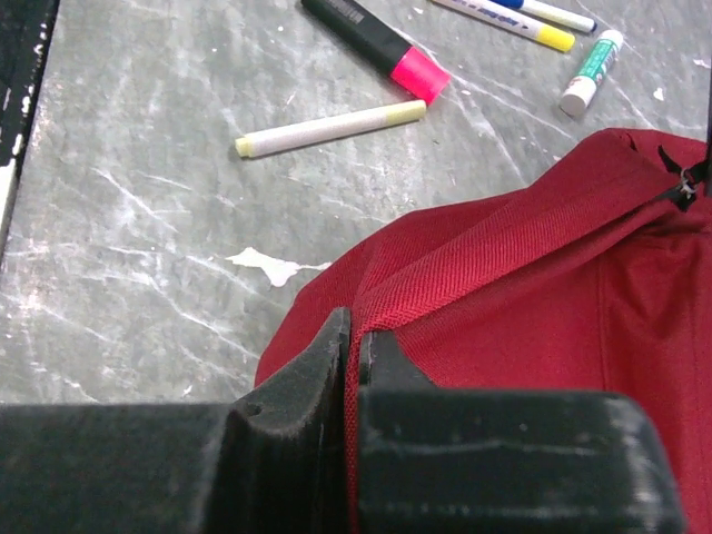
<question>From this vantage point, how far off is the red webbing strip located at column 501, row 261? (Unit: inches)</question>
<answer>6.6 inches, roughly.</answer>
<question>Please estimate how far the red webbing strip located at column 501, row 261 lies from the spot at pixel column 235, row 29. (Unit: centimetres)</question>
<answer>It's about 22.6 centimetres.</answer>
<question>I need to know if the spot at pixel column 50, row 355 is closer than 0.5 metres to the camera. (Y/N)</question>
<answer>Y.</answer>
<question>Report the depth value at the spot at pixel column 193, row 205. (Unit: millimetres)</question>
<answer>Around 264 millimetres.</answer>
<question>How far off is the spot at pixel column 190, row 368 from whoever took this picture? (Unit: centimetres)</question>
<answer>That's 24.7 centimetres.</answer>
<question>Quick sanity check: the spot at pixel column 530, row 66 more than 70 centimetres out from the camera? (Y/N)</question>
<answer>N.</answer>
